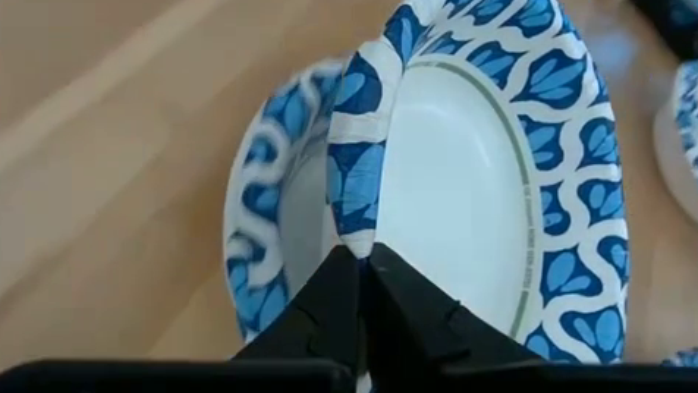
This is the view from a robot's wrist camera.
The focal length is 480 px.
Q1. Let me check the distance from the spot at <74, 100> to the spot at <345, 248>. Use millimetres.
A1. ~144mm

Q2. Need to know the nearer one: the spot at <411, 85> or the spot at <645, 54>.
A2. The spot at <411, 85>

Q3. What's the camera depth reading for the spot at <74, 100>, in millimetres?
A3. ~180mm

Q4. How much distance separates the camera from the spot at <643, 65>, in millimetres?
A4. ~516mm

